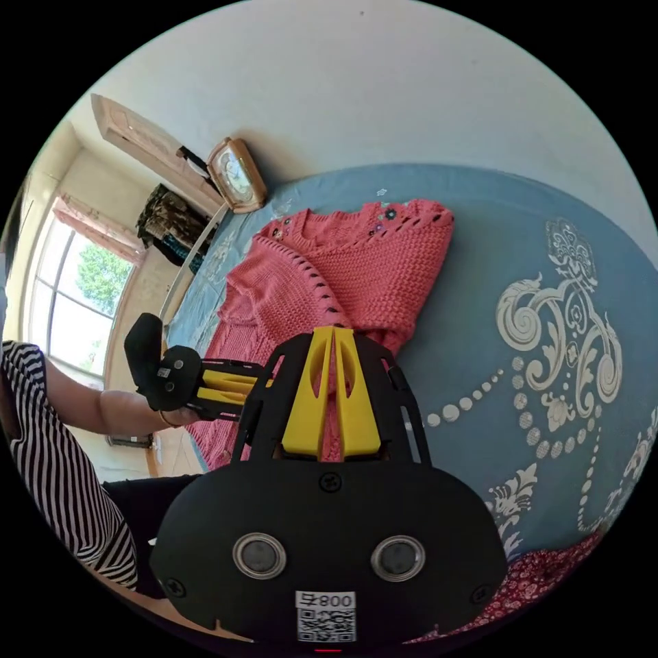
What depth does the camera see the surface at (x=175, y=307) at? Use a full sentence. The surface at (x=175, y=307) appears at a camera distance of 218.6 centimetres.
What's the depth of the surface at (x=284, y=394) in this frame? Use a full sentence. From the lens, the surface at (x=284, y=394) is about 7.6 centimetres away.
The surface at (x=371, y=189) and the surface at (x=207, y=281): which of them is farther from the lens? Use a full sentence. Given the surface at (x=371, y=189) and the surface at (x=207, y=281), the farther one from the lens is the surface at (x=207, y=281).
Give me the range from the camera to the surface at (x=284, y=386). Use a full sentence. The range from the camera to the surface at (x=284, y=386) is 7.9 centimetres.
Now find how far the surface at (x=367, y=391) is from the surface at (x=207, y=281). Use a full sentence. distance from the surface at (x=207, y=281) to the surface at (x=367, y=391) is roughly 87.7 centimetres
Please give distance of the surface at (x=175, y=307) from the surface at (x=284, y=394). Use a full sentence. The vector from the surface at (x=175, y=307) to the surface at (x=284, y=394) has a length of 307.6 centimetres.
